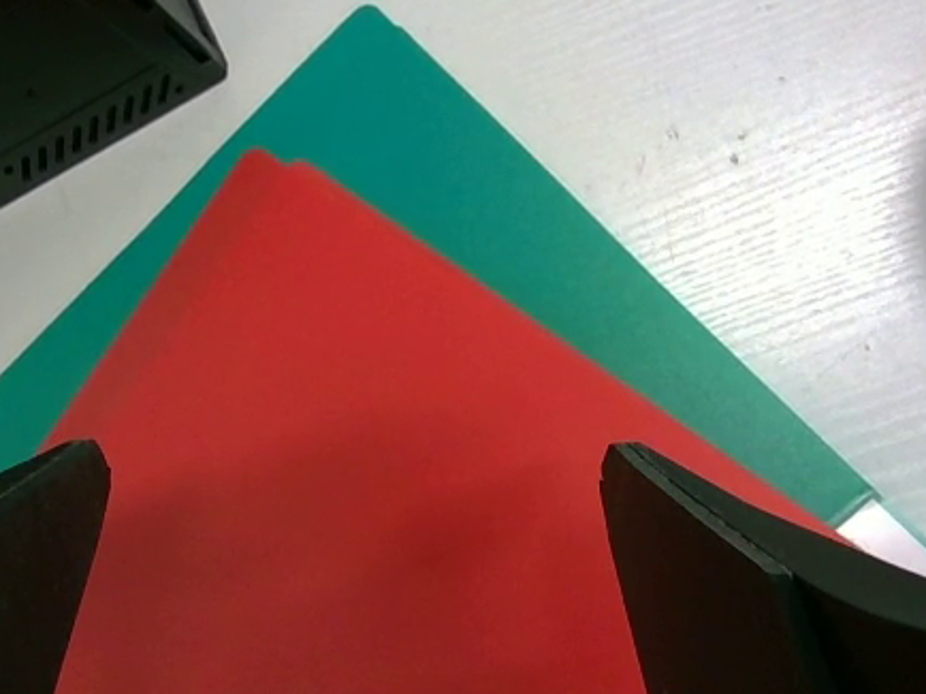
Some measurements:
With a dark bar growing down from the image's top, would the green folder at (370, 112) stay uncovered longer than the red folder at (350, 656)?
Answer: No
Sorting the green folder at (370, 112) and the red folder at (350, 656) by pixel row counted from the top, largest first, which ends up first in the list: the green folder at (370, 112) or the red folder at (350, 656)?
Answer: The red folder
